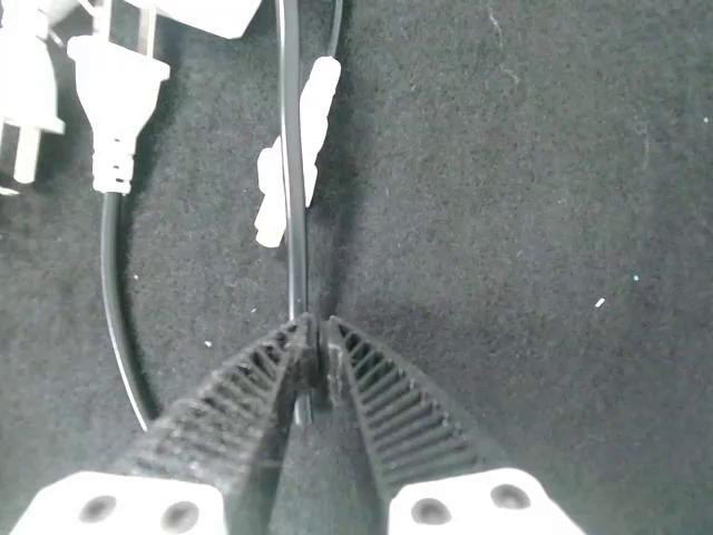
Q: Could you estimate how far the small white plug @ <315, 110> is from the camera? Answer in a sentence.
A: Relative to the camera, the small white plug @ <315, 110> sits at a depth of 13.6 cm.
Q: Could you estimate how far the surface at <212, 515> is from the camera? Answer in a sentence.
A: Relative to the camera, the surface at <212, 515> sits at a depth of 6.9 cm.
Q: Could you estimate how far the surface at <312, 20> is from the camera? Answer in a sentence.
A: Relative to the camera, the surface at <312, 20> sits at a depth of 14.1 cm.
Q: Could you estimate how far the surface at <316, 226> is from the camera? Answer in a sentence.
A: Relative to the camera, the surface at <316, 226> sits at a depth of 13.6 cm.
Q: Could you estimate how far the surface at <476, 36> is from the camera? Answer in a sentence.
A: Relative to the camera, the surface at <476, 36> sits at a depth of 13.8 cm.
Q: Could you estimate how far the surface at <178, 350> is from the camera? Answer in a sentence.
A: Relative to the camera, the surface at <178, 350> sits at a depth of 13.6 cm.
